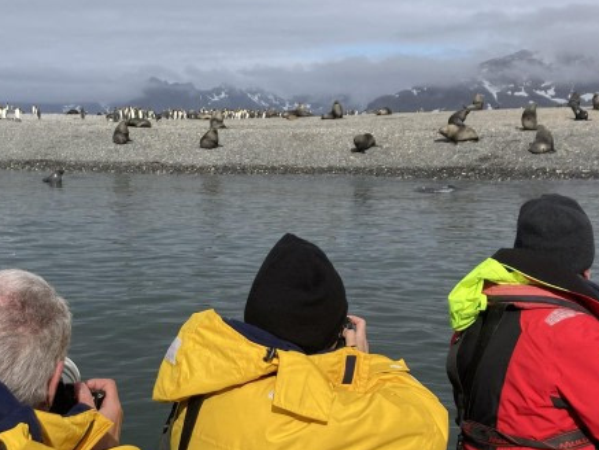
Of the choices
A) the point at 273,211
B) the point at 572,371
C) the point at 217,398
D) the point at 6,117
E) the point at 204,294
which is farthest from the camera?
the point at 6,117

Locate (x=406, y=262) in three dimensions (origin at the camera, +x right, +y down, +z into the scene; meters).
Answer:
(2.01, 0.74, 15.88)

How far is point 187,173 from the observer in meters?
35.8

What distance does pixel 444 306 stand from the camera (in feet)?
40.2

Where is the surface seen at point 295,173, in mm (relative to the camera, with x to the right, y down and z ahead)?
(-228, -2153, 35136)

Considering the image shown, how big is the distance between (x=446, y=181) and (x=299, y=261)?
30.2 m

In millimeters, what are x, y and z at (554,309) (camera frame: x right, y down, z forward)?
(909, 309, 3040)

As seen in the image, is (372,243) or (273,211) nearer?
(372,243)

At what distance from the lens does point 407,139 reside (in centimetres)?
3836

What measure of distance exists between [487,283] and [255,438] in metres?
1.36

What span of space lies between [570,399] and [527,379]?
160 millimetres

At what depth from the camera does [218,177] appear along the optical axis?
3412 centimetres

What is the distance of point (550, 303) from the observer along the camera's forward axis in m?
3.07

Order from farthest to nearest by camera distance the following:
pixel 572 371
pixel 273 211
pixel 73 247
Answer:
pixel 273 211 → pixel 73 247 → pixel 572 371

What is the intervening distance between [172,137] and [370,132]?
9857 millimetres

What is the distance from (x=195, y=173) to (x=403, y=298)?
944 inches

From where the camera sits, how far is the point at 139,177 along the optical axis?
34.1 metres

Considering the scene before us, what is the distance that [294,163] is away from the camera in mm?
36337

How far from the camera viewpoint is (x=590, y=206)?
24.9 meters

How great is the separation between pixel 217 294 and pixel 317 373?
10593 mm

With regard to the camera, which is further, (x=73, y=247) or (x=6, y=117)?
(x=6, y=117)

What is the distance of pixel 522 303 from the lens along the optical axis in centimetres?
309

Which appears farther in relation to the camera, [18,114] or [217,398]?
[18,114]
